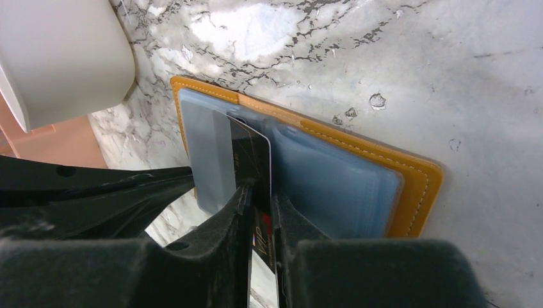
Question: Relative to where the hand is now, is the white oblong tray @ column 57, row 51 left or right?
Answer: Looks like left.

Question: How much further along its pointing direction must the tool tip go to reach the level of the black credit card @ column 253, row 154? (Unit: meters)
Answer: It's 0.009 m.

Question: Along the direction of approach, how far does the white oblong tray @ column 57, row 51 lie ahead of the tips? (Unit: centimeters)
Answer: 8.5 cm or so.

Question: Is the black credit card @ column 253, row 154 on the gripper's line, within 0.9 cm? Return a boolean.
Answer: false

